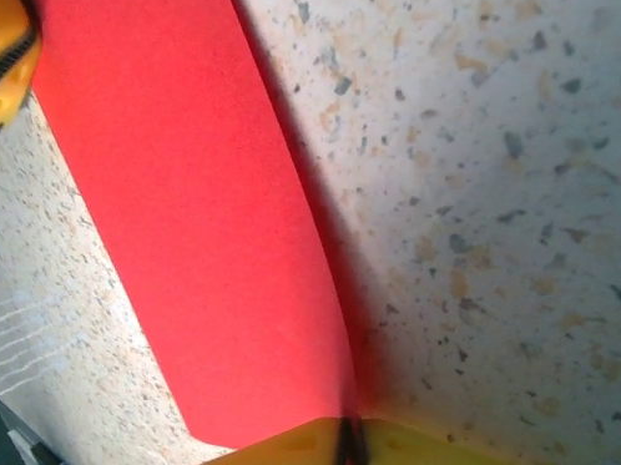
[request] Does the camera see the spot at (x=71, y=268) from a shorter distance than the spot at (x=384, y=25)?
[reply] no
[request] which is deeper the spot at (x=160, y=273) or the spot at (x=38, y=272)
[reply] the spot at (x=38, y=272)
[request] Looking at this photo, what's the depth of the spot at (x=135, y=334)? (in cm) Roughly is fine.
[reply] 17 centimeters.
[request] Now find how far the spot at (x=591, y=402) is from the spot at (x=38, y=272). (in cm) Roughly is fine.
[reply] Around 24 centimeters.
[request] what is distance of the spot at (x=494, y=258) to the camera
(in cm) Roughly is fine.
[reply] 6 centimeters.
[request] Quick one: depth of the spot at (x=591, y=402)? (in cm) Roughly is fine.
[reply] It's 6 centimeters away.
